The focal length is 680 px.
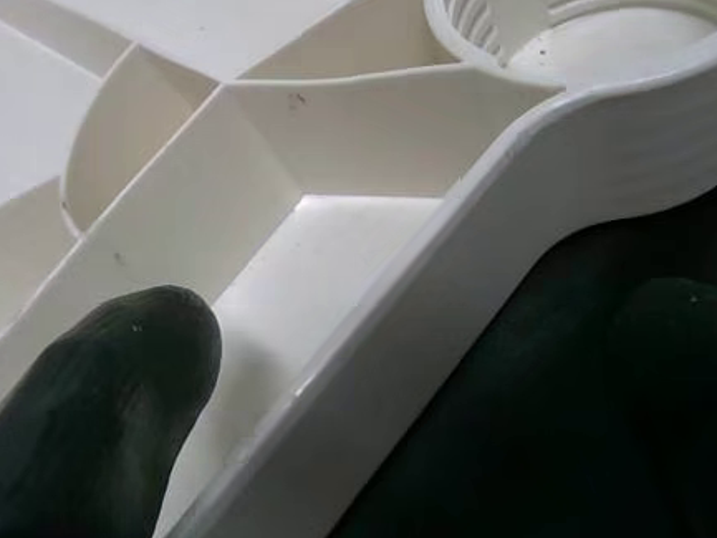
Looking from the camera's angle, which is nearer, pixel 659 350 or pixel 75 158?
pixel 659 350

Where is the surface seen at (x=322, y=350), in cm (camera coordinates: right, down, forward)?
(-0.5, 1.0, 8.5)

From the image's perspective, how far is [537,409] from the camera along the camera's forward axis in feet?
0.36

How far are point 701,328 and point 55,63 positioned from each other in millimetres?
213

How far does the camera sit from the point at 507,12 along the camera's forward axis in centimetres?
13.8

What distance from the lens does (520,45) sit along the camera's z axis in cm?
14.4

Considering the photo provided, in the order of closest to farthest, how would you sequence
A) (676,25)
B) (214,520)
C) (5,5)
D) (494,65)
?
(214,520), (494,65), (676,25), (5,5)

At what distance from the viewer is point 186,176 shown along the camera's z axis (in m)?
0.13

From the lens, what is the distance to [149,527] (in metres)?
0.07

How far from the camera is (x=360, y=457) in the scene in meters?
0.10

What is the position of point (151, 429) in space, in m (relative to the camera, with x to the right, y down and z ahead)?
(-0.023, 0.018, 0.074)

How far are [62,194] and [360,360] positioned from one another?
8.9 cm

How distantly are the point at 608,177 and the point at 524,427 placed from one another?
0.04m

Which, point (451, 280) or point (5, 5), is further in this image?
point (5, 5)

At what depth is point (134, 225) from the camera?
129 mm

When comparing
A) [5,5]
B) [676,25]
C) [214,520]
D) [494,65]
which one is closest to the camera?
[214,520]

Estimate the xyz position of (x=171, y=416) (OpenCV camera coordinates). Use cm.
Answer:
(-2.2, 1.7, 7.9)

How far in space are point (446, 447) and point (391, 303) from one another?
0.121 feet

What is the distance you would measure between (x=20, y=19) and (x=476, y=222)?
0.21m

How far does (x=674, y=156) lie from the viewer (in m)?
0.10

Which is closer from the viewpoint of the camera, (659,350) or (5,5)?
(659,350)

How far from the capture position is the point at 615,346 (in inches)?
3.53

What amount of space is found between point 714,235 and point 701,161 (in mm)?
15
